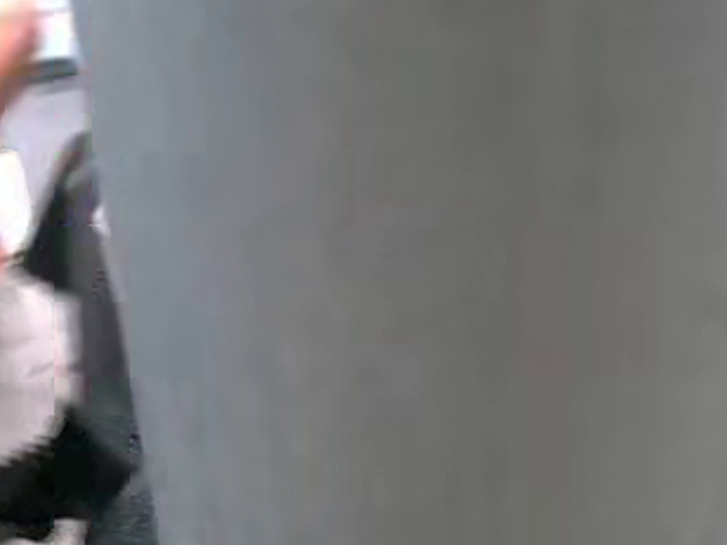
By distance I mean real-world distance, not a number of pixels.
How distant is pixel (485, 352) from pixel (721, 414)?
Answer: 13 millimetres.
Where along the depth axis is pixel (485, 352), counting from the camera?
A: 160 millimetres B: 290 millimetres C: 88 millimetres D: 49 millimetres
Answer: D
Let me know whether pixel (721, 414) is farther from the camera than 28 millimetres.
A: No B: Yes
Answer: B
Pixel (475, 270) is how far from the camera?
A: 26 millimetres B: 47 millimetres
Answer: B
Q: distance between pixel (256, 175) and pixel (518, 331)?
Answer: 15 millimetres.
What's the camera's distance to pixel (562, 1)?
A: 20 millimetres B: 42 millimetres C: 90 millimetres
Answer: B
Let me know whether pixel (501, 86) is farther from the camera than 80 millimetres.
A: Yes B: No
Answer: B
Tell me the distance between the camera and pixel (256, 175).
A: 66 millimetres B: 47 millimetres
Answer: B
